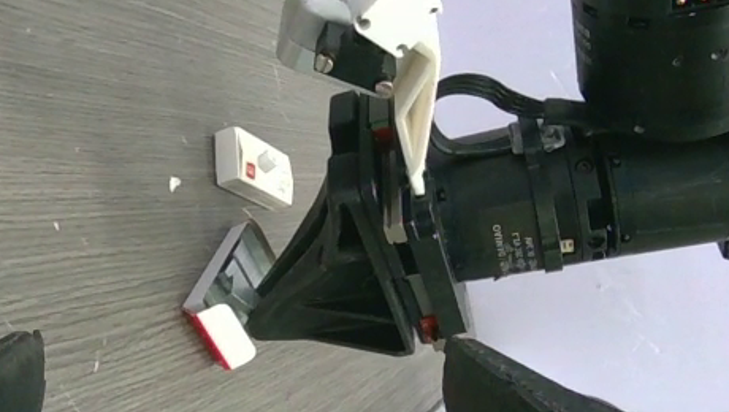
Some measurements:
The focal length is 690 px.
### Where along the depth axis is pixel (480,246), counting from the camera, in cm?
25.6 cm

### Does the gap between the lens and pixel (53,97) exceed 20 cm? Answer yes or no.
yes

### Can you tell how far pixel (27,365) is from the camera, in cm?
12.8 cm

### Which is nearer to us in this shot, pixel (94,34) or pixel (276,187)?
pixel (94,34)

### need distance pixel (265,243) to pixel (480,246)
I need it in cm.
14.6 cm

### Estimate the camera's range to pixel (89,343). I need it in cm.
24.9 cm

